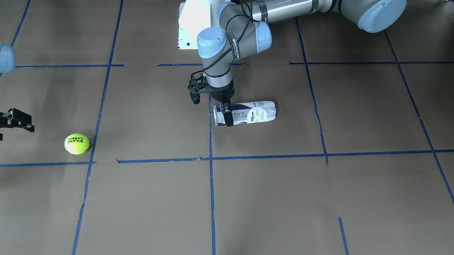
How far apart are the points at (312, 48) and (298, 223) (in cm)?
72.3
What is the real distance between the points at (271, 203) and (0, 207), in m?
0.829
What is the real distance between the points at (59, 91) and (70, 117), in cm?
12.3
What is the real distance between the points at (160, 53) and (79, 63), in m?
0.317
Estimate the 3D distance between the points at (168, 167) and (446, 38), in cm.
135.3
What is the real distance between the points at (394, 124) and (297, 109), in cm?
36.9
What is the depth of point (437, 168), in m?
0.854
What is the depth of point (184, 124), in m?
0.880
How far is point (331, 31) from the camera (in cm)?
110.5
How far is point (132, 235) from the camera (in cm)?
72.8
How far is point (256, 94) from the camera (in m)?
0.951
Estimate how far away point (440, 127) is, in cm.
92.3
